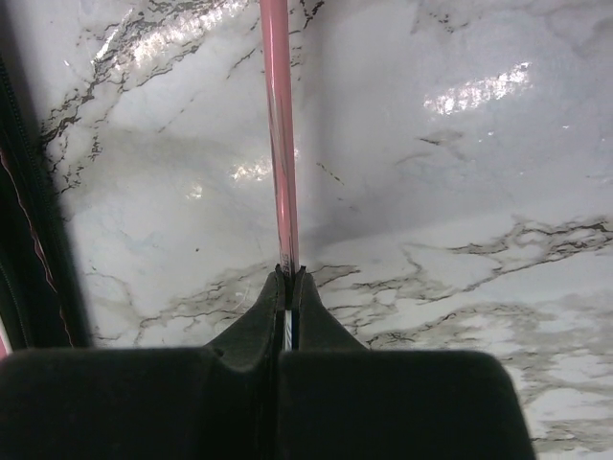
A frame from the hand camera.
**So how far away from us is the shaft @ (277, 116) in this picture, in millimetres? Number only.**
129

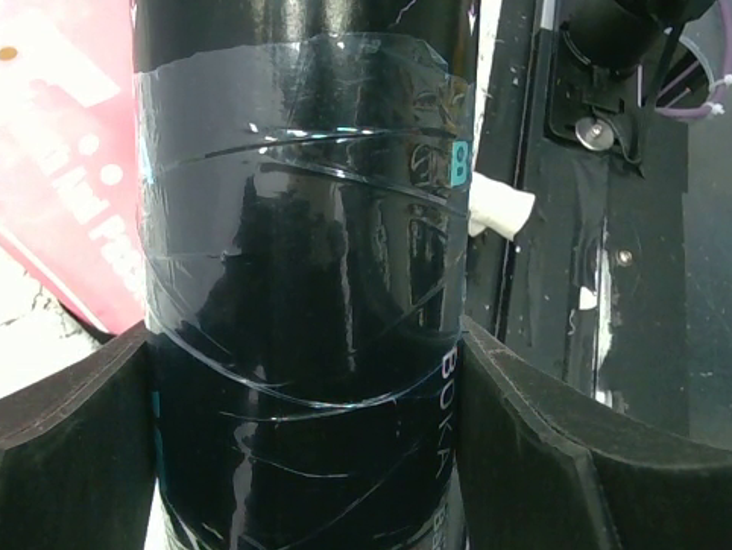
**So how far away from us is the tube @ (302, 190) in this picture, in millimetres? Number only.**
91

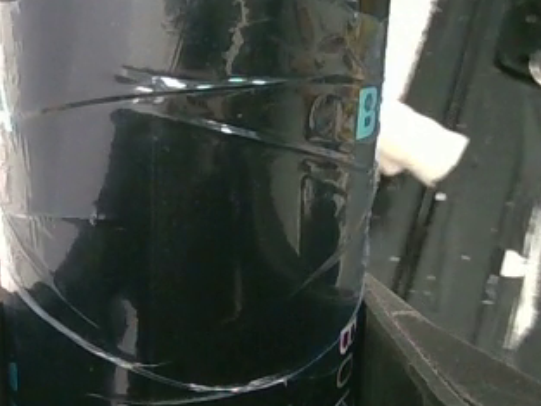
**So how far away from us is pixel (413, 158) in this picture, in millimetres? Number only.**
349

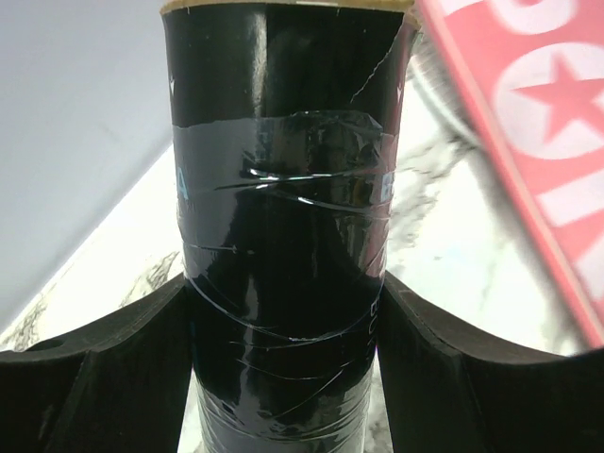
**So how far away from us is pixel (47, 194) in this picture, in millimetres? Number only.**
287

